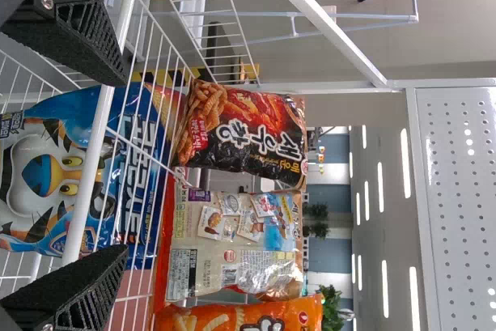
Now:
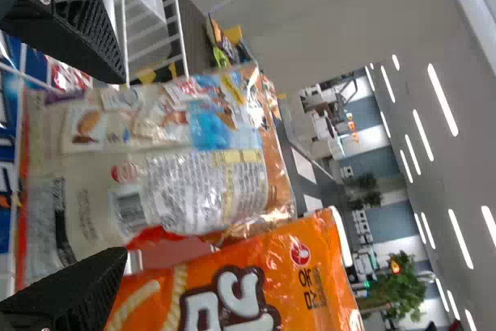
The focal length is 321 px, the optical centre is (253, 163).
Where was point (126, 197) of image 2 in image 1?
[229, 270]
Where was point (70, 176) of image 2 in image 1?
[201, 251]
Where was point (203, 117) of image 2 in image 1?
[271, 229]
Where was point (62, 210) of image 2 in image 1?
[194, 268]
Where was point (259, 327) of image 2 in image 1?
out of view
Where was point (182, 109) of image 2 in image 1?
[261, 221]
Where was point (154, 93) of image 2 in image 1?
[246, 205]
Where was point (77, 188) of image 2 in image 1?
[204, 259]
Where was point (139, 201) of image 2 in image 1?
[235, 274]
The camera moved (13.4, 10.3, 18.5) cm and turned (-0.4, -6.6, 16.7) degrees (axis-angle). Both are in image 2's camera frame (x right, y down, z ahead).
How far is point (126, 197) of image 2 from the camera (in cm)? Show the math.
Same point in image 1: (229, 270)
Lens distortion: small
Corrected for the turn = (229, 270) rotated by (0.4, 6.6, -16.7) degrees = (297, 265)
Parallax in x = 297 - 126 = 171 px
Pixels from centre = 297 - 253 = 44 px
Depth = (focal length × move right - pixels from centre × move ahead) / parallax = (321 × 13.4 - 44 × 18.5) / 171 = (4301.4 - 814) / 171 = 3487.4 / 171 = 20.4 cm
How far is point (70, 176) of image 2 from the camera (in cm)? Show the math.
Same point in image 1: (201, 251)
Lens distortion: small
Corrected for the turn = (201, 251) rotated by (0.4, 6.6, -16.7) degrees = (265, 254)
Parallax in x = 265 - 70 = 195 px
Pixels from centre = 265 - 253 = 12 px
Depth = (focal length × move right - pixels from centre × move ahead) / parallax = (321 × 13.4 - 12 × 18.5) / 195 = (4301.4 - 222) / 195 = 4079.4 / 195 = 20.9 cm
